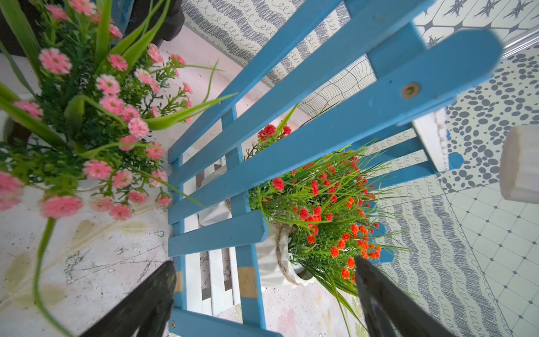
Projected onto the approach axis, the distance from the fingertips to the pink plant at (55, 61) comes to 0.045 metres.
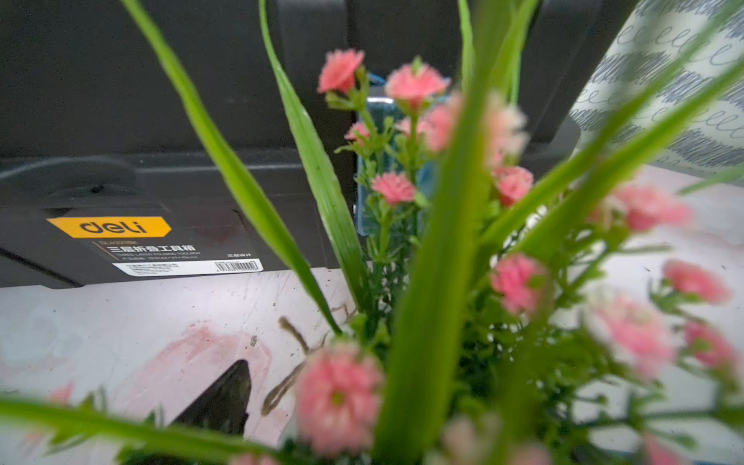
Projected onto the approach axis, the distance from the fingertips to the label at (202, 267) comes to 0.085 metres.
